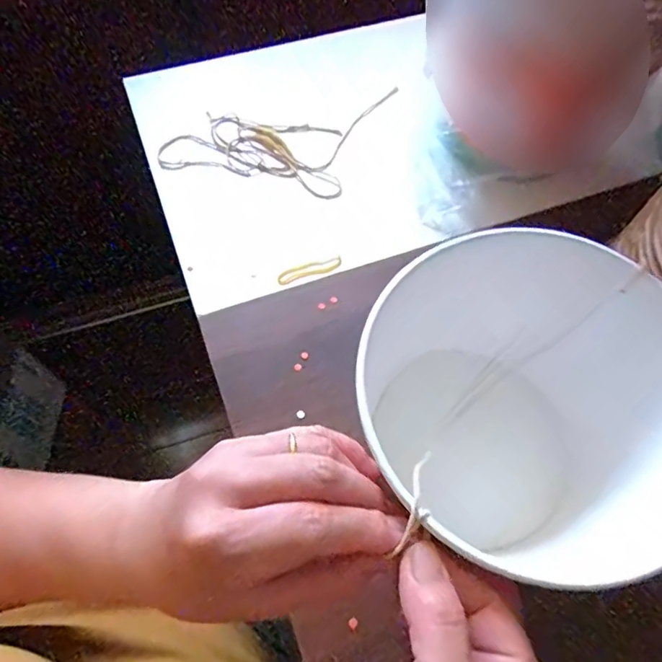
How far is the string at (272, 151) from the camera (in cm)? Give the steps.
Endpoints: (158, 161), (397, 87)
True span ~ 23.5 cm
Span in pixels = sqrt((397 - 158)**2 + (161 - 87)**2) = 250 px
Focal length ~ 510 px
Depth = focal length * true span / span in pixels = 510 * 23.5 / 250 = 47.9 cm
